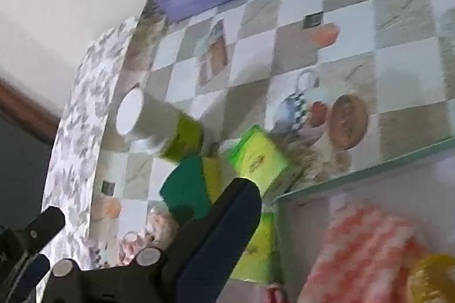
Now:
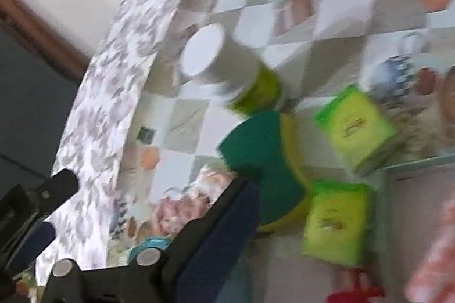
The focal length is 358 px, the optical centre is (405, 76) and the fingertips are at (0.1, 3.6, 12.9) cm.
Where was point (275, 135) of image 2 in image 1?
[201, 177]
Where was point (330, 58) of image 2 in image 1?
[242, 102]
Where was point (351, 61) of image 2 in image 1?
[258, 103]
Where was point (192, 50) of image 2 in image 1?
[122, 112]
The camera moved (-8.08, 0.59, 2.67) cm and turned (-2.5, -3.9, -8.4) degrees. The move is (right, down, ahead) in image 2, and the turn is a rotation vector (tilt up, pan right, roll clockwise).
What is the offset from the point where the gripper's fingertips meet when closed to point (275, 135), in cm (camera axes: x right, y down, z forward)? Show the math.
Same point in image 1: (201, 177)
Lens distortion: too large to triangulate
Depth ≈ 28.5 cm
Right of the camera ≈ -11.0 cm
Down from the camera ≈ 5.0 cm
Offset = (right, down, depth) - fingertips = (-11.0, 5.0, 28.5) - (0.1, 3.6, 12.9) = (-11.1, 1.4, 15.6) cm
Between the fingers? no
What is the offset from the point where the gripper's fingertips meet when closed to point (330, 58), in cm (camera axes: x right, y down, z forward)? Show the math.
Same point in image 1: (242, 102)
Lens distortion: too large to triangulate
Depth ≈ 34.6 cm
Right of the camera ≈ -7.4 cm
Down from the camera ≈ -1.8 cm
Offset = (right, down, depth) - fingertips = (-7.4, -1.8, 34.6) - (0.1, 3.6, 12.9) = (-7.5, -5.4, 21.7) cm
Between the fingers? no
